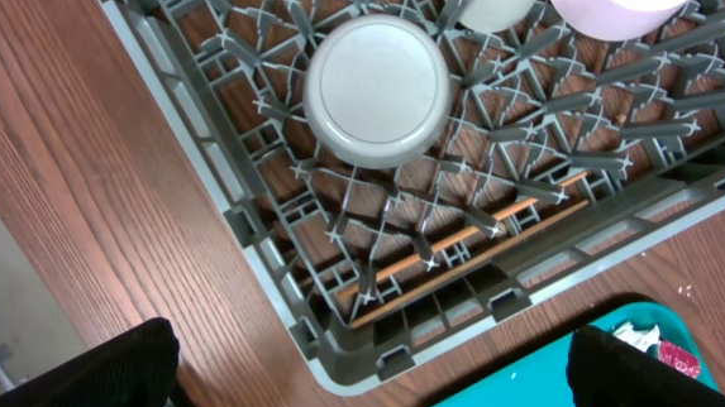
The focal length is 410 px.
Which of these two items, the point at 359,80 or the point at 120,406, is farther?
the point at 359,80

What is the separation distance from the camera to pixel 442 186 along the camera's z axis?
37.7 centimetres

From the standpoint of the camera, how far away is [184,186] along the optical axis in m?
0.390

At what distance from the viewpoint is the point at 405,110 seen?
0.282 m

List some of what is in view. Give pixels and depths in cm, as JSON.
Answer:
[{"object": "upturned grey bowl", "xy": [376, 89], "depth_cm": 28.0}]

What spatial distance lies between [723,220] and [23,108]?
66.8 cm

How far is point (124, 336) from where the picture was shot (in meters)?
0.082

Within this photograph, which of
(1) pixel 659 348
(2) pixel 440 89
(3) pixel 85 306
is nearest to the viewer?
(2) pixel 440 89

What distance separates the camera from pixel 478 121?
36.6 centimetres

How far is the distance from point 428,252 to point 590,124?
0.180 meters

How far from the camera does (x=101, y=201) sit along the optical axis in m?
0.394

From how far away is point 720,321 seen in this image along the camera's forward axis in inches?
15.51

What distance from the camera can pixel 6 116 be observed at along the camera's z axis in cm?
38.6

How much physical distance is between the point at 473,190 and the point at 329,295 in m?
0.165

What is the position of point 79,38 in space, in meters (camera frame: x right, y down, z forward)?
(-0.257, -0.150, 0.375)

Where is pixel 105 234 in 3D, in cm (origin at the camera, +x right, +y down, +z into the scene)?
(-24.5, 3.0, 39.8)

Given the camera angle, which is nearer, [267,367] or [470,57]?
[470,57]

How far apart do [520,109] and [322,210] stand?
0.654ft
